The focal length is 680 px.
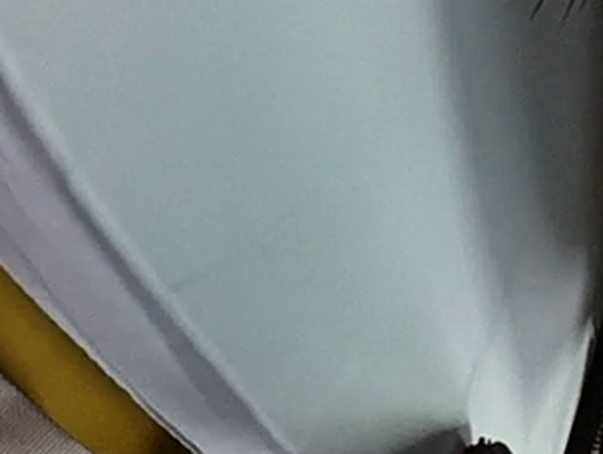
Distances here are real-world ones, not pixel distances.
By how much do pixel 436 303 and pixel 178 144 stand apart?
0.053 meters

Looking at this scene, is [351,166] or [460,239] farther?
[460,239]

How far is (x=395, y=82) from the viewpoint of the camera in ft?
0.285

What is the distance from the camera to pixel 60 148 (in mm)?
57

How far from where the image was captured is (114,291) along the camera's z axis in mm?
68

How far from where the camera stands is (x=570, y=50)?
124mm

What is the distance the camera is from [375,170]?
0.284 ft

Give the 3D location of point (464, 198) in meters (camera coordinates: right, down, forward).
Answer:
(0.025, -0.004, 0.104)

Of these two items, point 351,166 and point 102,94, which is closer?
point 102,94

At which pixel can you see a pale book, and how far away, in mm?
(251, 56), 70 mm

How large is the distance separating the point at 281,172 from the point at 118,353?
0.028 metres

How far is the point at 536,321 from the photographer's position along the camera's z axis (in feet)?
0.429

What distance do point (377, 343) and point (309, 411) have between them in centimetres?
1.4

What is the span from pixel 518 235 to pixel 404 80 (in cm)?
4.5

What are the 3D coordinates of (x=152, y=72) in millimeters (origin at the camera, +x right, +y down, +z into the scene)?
(-14, -14, 62)

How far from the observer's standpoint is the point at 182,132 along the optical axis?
6.5cm

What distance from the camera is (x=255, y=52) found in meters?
0.070

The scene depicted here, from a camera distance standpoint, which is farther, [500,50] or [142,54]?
[500,50]
